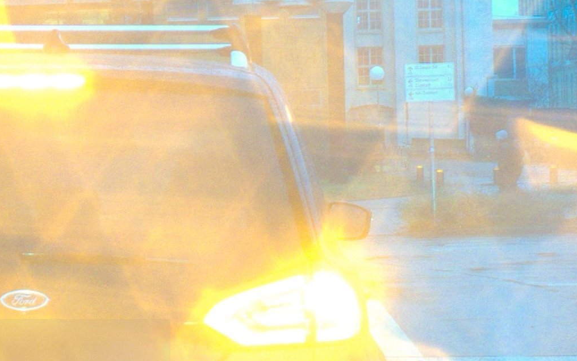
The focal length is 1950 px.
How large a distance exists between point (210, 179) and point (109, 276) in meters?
0.34

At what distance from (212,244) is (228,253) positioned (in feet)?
0.17

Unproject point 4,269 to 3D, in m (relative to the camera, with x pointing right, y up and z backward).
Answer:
(-0.69, -0.22, -4.74)

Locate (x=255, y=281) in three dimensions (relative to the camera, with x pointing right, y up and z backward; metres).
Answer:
(-0.08, -0.25, -4.87)

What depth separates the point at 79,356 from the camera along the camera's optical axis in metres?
4.73

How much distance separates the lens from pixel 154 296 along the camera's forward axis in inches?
185

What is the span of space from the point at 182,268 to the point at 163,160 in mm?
267

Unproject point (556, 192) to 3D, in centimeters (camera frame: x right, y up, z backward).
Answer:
(175, -8, -1273)

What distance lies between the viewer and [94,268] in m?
4.73

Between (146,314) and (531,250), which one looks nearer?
(146,314)

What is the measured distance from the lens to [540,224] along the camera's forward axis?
502 inches

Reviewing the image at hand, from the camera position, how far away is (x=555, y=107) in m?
12.8

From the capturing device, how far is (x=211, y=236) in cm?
477

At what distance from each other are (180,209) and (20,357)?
532 mm

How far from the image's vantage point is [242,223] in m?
4.77

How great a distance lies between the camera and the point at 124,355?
15.6 ft

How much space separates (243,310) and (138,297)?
10.3 inches

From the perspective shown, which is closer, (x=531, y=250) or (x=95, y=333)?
(x=95, y=333)

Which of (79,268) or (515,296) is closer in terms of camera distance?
(79,268)

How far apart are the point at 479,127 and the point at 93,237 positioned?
812cm

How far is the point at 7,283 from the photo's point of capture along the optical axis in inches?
185
